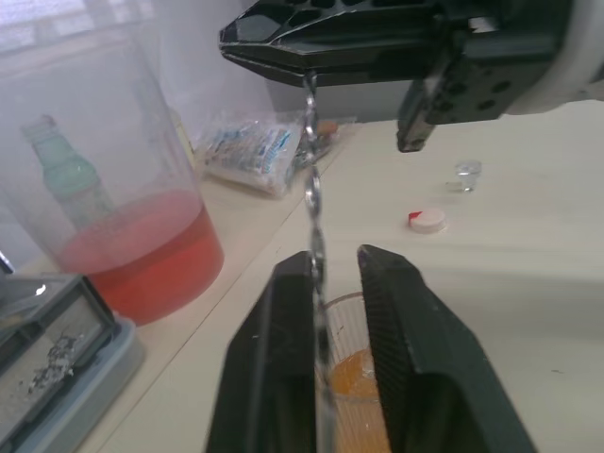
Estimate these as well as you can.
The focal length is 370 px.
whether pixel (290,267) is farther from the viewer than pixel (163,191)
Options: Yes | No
No

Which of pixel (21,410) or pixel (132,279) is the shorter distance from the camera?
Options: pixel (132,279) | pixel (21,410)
pixel (21,410)

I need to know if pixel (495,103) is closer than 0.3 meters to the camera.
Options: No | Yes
Yes

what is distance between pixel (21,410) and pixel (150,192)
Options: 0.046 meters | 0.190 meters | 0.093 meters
0.190 meters

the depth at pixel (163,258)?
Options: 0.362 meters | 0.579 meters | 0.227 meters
0.362 meters

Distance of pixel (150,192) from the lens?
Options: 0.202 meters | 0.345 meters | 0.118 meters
0.345 meters

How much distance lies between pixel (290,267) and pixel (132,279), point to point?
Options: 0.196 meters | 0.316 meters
0.316 meters

